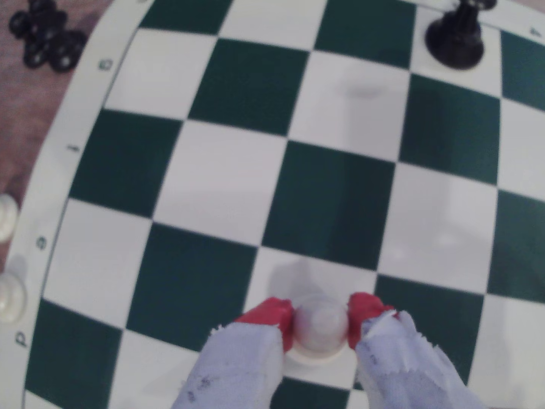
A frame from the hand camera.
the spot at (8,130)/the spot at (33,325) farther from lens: the spot at (8,130)
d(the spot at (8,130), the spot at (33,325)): 8.4 centimetres
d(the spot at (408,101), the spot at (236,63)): 6.3 centimetres
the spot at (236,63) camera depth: 16.3 centimetres
